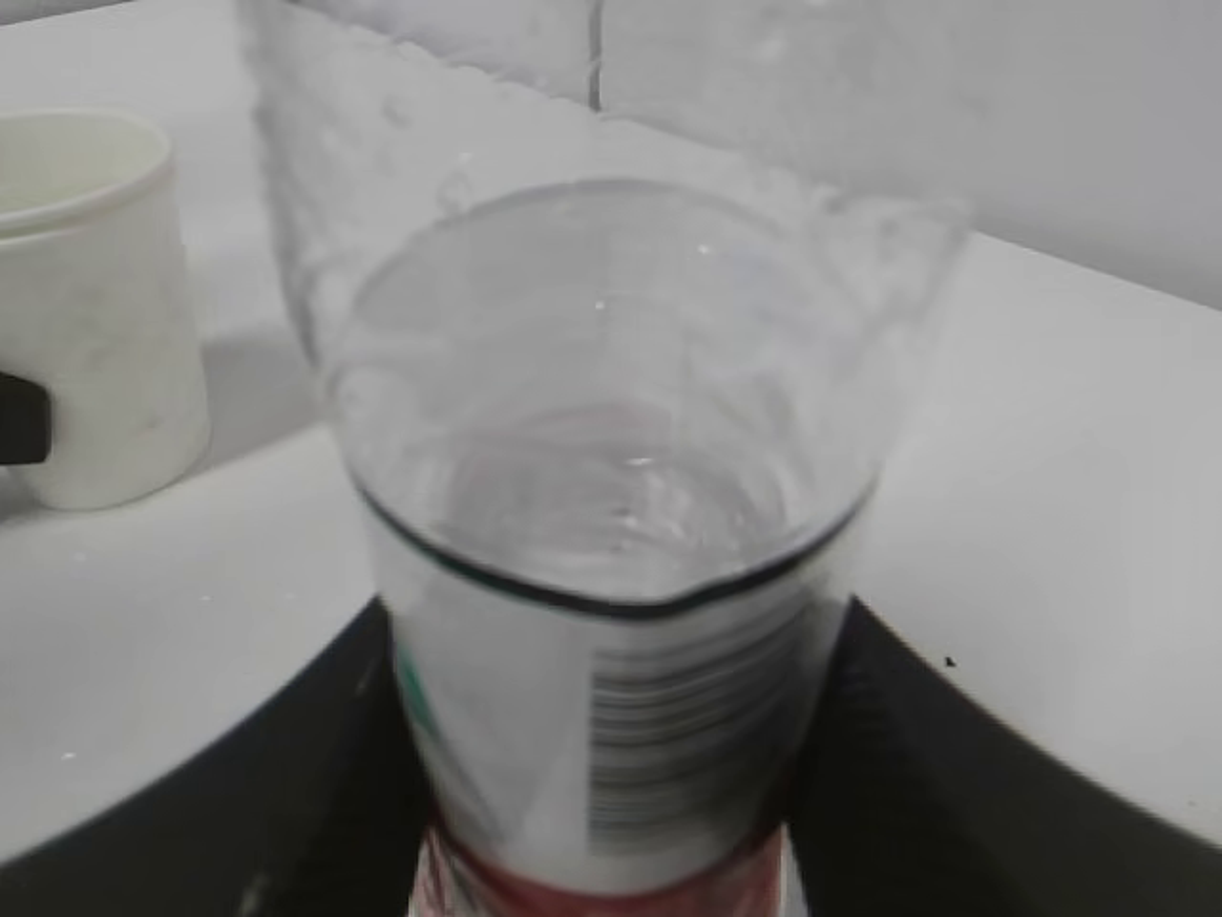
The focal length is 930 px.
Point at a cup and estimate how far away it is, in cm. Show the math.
Pixel: (104, 400)
Edge pixels: (105, 111), (105, 507)
Size in the image = 507 - 111 = 396 px
Physical size ~ 11.6 cm
Distance from the camera = focal length * physical size / size in the image = 930 * 11.6 / 396 = 27.2 cm
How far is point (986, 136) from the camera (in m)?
0.419
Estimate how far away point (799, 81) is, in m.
0.440
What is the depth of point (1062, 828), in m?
0.065
